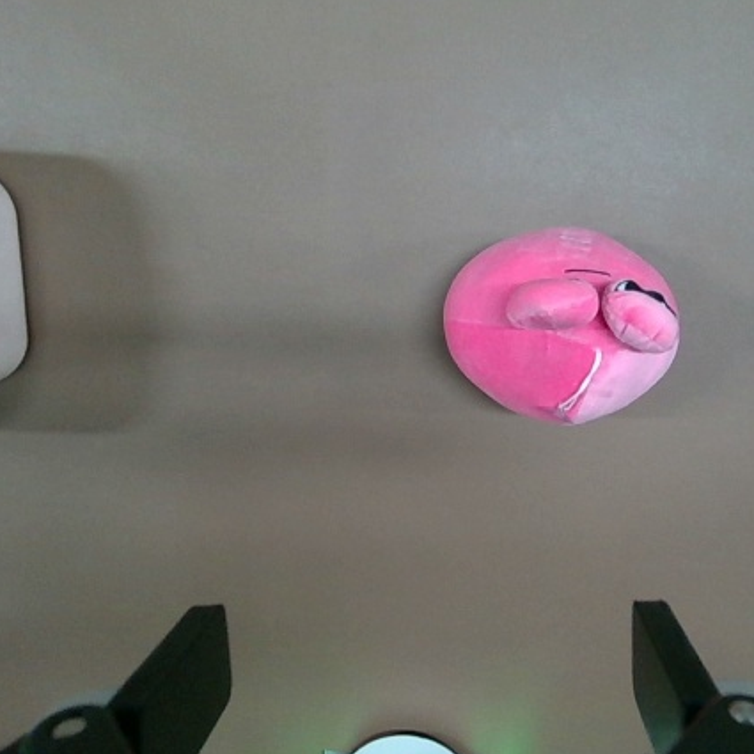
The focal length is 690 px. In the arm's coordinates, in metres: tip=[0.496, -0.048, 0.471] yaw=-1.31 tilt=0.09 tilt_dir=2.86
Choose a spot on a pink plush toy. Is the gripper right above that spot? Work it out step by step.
Pink plush toy: at (561, 320)
Going straight down, the gripper lands at: (478, 353)
Gap right in the picture ≈ 0.057 m
Gap up in the picture ≈ 0.035 m
Picture right, in the arm's axes = (cos(yaw), sin(yaw)) = (cos(-1.31), sin(-1.31)) = (0.258, -0.966)
Picture up, in the arm's axes = (-sin(yaw), cos(yaw)) = (0.966, 0.258)
Move = gap right × picture right + gap up × picture up = 0.057 × (0.258, -0.966) + 0.035 × (0.966, 0.258) = (0.049, -0.046) m
Target = tip + move = (0.496, -0.048) + (0.049, -0.046) = (0.545, -0.094) m
Distance to move = √(0.049² + (-0.046)²) = 0.067 m
Lined up (within 0.02 m)? 0.067 ≥ 0.02, so no
